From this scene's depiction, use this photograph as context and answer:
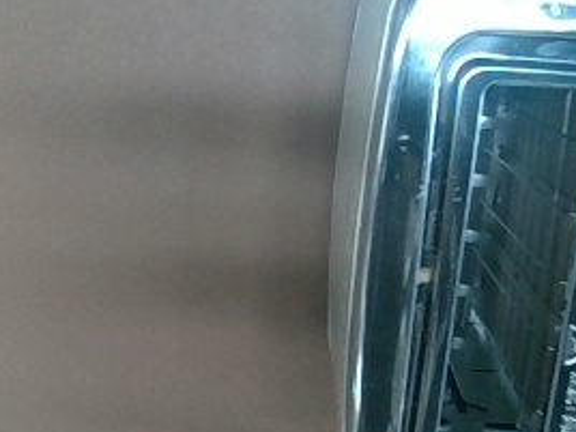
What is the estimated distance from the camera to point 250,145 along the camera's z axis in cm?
46.0

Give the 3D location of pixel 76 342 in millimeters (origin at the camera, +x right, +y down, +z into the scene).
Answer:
(-127, 76, 490)

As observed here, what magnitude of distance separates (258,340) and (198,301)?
4.2 centimetres

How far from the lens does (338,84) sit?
452mm

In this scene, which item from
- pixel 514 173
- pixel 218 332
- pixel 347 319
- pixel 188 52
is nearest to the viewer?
pixel 347 319

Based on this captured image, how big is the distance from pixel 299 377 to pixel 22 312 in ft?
0.554

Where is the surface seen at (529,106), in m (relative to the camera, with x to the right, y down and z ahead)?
(0.083, -0.038, 0.298)

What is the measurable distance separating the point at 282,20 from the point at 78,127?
0.128 metres

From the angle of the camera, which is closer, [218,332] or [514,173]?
[514,173]

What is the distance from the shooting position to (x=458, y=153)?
0.907ft

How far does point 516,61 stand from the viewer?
0.269m

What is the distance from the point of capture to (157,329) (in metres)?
0.487

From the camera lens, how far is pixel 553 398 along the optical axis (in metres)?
0.298

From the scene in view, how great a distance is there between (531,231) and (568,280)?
4.9 cm

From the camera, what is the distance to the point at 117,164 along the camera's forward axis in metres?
0.463

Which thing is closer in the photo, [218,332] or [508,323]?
[508,323]

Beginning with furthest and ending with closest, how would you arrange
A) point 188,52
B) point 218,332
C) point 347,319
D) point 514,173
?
1. point 218,332
2. point 188,52
3. point 514,173
4. point 347,319

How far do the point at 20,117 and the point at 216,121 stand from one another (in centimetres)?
11.1

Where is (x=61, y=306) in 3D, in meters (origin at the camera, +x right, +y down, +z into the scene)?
(-0.135, 0.054, 0.484)

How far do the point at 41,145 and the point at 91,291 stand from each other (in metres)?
0.091

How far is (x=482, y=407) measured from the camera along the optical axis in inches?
13.98

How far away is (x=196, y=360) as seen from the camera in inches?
19.38
